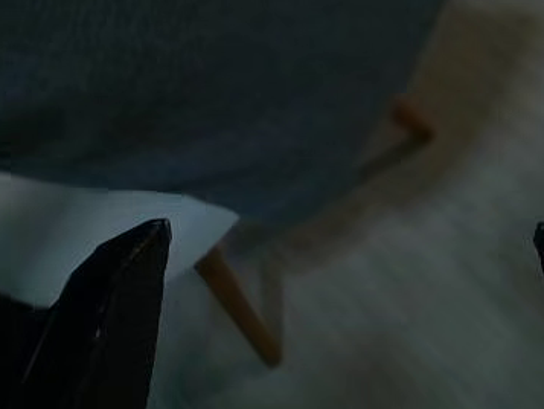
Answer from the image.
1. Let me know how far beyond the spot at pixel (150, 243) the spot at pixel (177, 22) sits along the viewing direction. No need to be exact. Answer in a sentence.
Measured from the camera, the spot at pixel (177, 22) sits behind the spot at pixel (150, 243) by 0.07 m.
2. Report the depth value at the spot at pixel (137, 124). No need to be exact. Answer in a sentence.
The depth at the spot at pixel (137, 124) is 0.20 m.
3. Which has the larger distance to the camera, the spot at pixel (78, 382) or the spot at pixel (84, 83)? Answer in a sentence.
Between the spot at pixel (78, 382) and the spot at pixel (84, 83), the object deeper in the scene is the spot at pixel (84, 83).
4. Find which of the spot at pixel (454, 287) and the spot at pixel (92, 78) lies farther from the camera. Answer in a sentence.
From the camera's viewpoint, the farther of the spot at pixel (454, 287) and the spot at pixel (92, 78) is the spot at pixel (454, 287).
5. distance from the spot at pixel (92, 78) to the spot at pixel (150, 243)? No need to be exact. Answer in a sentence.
The actual distance between the spot at pixel (92, 78) and the spot at pixel (150, 243) is close to 0.09 m.
